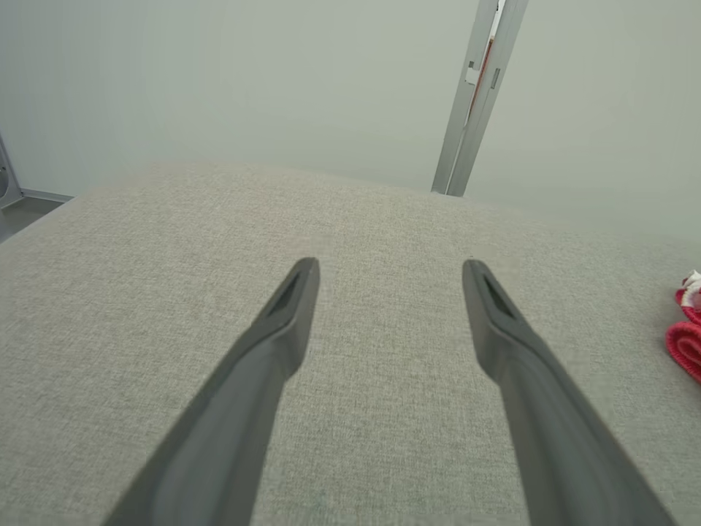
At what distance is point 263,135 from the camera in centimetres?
75.3

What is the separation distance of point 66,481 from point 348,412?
0.131m

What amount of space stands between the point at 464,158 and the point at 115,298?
663 mm

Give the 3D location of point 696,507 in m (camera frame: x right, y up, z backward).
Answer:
(0.185, -0.132, -0.169)

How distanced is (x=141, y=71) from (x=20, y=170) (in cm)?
44.1

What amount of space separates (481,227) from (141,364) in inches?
12.84

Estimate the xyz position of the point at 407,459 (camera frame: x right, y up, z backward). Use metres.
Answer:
(0.029, -0.100, -0.181)

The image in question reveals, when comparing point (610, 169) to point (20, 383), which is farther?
point (610, 169)

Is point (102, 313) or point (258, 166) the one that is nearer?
point (102, 313)

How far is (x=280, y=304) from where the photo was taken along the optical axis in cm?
8.8

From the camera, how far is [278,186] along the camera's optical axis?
0.409m

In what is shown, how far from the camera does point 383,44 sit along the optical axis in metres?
0.621

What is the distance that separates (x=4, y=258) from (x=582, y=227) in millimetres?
580

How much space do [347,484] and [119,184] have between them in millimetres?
382

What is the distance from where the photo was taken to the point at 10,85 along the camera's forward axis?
759mm

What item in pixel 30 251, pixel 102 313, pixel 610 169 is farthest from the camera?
pixel 610 169

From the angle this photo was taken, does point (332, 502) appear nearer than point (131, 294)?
Yes

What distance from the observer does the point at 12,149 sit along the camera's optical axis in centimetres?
84.6

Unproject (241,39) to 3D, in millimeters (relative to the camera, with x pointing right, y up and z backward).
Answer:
(-201, 414, -652)

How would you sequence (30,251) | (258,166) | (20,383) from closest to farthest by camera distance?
(20,383) < (30,251) < (258,166)

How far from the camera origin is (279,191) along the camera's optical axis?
0.397 m

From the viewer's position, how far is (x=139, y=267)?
10.76 inches

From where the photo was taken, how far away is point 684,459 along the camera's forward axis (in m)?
0.188
